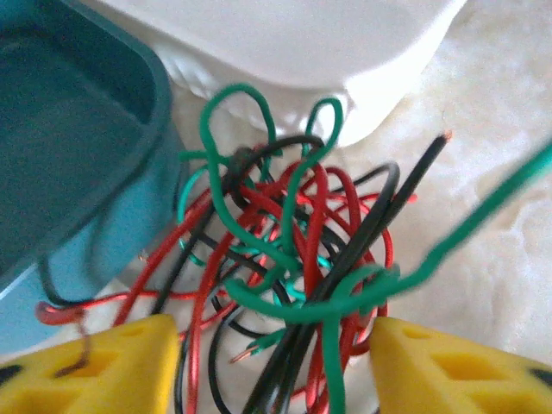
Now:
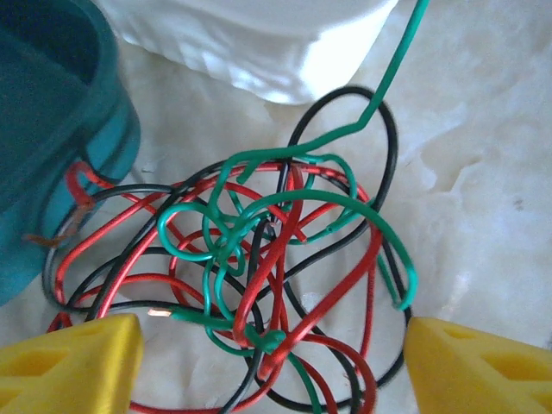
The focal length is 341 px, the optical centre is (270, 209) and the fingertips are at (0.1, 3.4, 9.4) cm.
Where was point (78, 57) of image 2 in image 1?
[136, 99]
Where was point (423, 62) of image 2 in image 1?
[477, 89]
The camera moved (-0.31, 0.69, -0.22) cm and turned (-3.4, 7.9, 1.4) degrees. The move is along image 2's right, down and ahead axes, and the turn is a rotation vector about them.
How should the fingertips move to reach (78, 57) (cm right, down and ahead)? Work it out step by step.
Same point in image 1: (136, 99)
Lens distortion: too large to triangulate
Depth by eye: about 18.5 cm
Right of the camera: about -10.6 cm
Down from the camera: about -8.4 cm
Offset = (right, down, depth) - fingertips = (-10.6, -8.4, 18.5) - (0.1, 3.4, 9.4) = (-10.7, -11.8, 9.1) cm
If I closed now, would that point be between the fingertips? no
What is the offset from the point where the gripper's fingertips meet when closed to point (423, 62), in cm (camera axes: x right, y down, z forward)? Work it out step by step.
Same point in image 1: (477, 89)
Lens distortion: small
Corrected for the turn = (477, 89) rotated by (3.4, -7.9, -1.4) degrees = (418, 71)
Parallax in y = 71 - 62 = 9 px, too small to triangulate
Depth by eye: about 21.0 cm
Right of the camera: about 9.5 cm
Down from the camera: about -9.2 cm
Offset = (right, down, depth) - fingertips = (9.5, -9.2, 21.0) - (0.1, 3.4, 9.4) = (9.4, -12.6, 11.6) cm
If I closed now, would that point be between the fingertips? no
